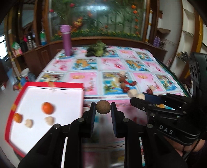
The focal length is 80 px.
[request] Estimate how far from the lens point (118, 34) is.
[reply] 1.137m
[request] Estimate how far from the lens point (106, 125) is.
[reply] 0.175m
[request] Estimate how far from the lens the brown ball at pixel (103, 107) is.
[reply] 0.107m
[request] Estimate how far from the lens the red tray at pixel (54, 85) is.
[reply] 0.231m
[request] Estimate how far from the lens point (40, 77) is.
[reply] 0.281m
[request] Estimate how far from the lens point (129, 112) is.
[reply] 0.202m
